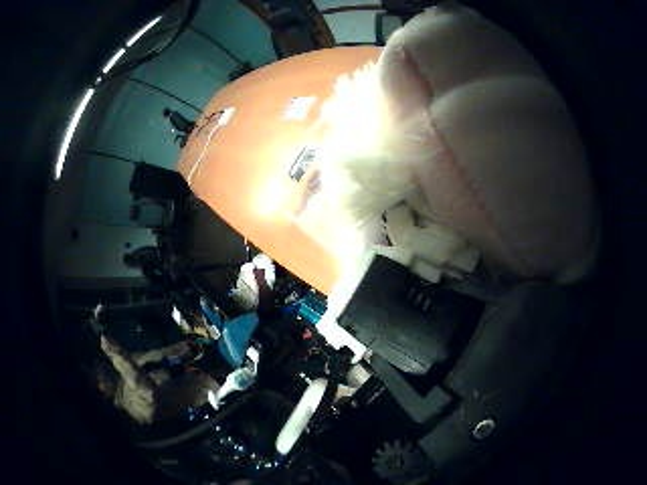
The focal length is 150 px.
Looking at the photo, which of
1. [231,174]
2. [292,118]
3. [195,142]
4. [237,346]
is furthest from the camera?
[195,142]

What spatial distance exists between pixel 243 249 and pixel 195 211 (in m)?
1.758

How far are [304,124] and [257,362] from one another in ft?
3.427

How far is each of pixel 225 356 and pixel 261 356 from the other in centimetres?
22.3

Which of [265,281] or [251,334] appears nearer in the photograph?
[251,334]

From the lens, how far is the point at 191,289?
24.21 inches

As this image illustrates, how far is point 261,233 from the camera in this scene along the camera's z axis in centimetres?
63.2

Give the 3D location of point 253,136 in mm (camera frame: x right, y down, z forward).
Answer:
(-380, -580, 715)

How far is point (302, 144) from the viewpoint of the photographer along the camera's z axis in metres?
0.365

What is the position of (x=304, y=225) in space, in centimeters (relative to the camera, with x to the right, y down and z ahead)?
(-3.9, -3.1, 35.1)

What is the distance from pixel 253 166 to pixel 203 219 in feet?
7.660

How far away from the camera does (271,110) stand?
686 mm

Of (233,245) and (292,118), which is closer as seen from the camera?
(292,118)

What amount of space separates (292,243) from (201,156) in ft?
4.115

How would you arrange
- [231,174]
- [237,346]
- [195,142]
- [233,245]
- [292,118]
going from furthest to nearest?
[233,245]
[195,142]
[231,174]
[292,118]
[237,346]

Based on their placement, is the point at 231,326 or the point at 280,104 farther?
the point at 280,104

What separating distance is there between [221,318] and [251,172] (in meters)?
0.722

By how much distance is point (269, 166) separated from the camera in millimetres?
642

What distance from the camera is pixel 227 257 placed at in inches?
75.24

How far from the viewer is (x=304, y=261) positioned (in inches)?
21.50

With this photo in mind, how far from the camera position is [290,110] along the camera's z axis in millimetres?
632

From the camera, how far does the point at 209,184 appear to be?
86.1 cm

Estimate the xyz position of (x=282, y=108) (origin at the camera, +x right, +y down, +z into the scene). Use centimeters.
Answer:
(-21.4, -72.0, 65.7)
